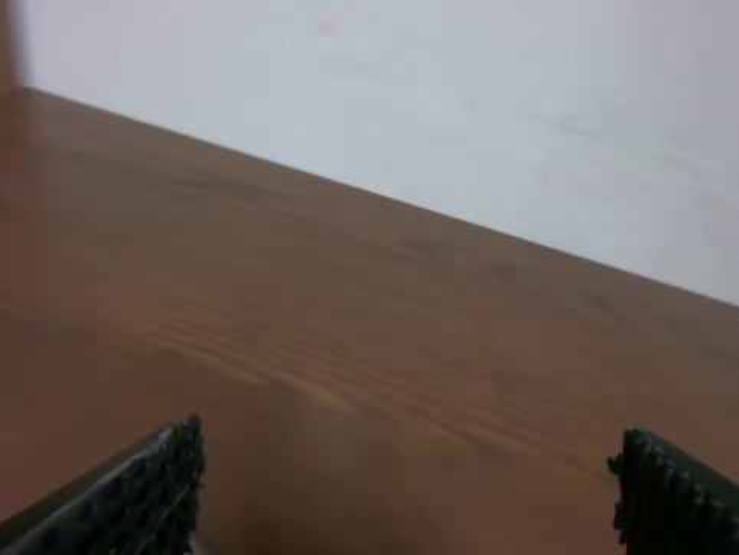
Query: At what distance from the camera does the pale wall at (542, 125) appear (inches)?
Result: About 21.6 inches.
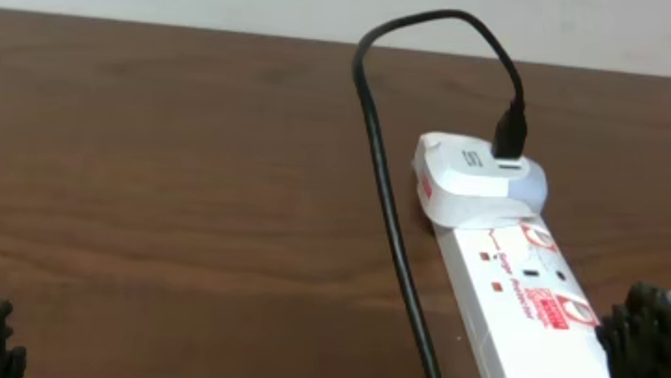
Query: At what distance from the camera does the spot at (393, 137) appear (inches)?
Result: About 19.2 inches.
